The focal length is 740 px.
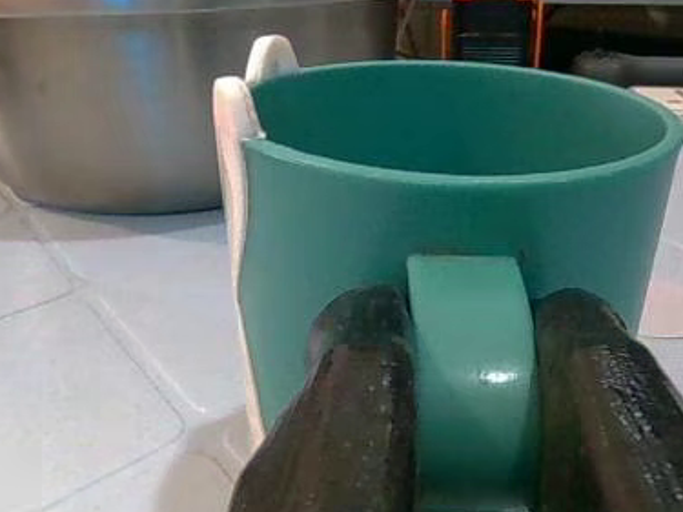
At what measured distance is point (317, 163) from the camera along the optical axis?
0.102m

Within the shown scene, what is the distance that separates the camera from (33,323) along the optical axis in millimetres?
244

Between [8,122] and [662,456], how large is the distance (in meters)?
0.321

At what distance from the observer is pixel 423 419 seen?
0.251ft

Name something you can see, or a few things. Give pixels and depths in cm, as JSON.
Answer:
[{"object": "teal mug", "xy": [458, 210], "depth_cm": 9.5}]

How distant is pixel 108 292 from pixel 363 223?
183 mm

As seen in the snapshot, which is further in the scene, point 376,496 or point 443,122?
point 443,122

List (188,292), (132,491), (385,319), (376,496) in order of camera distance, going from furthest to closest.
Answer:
(188,292) > (132,491) > (385,319) > (376,496)

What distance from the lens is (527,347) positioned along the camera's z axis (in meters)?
0.081

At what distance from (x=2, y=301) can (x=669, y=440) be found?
0.246 m

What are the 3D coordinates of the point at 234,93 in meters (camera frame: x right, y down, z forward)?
(-0.017, -0.026, 0.120)

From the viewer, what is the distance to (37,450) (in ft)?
0.593

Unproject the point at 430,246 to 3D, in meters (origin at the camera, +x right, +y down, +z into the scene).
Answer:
(0.012, -0.001, 0.098)

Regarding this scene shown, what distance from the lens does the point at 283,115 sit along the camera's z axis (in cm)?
16.9

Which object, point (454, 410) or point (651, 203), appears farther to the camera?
point (651, 203)

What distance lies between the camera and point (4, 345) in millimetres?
232

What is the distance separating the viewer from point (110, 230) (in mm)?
321
